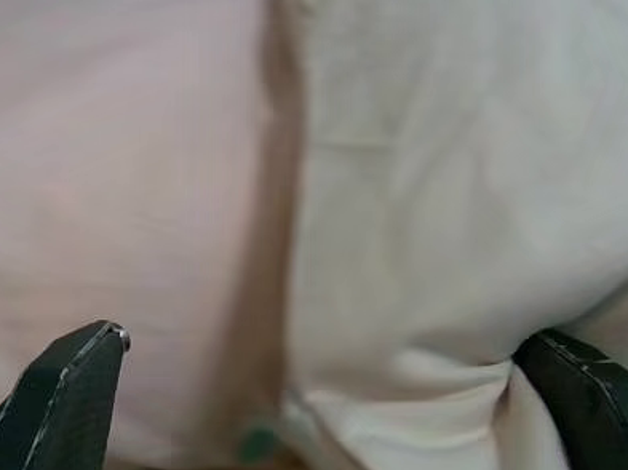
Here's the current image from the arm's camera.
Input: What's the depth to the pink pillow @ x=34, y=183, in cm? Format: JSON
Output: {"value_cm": 22.7}
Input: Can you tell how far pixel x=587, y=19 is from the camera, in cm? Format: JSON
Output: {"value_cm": 13.7}
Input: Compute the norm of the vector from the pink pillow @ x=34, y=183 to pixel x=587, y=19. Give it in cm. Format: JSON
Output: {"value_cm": 18.1}
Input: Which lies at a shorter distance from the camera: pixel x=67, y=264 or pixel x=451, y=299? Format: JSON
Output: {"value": "pixel x=451, y=299"}
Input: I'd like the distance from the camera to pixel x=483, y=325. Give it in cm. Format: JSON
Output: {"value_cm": 10.0}
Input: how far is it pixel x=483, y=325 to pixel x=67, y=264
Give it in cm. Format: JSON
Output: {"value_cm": 16.4}
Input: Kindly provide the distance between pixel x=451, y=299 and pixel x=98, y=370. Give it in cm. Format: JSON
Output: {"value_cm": 5.6}
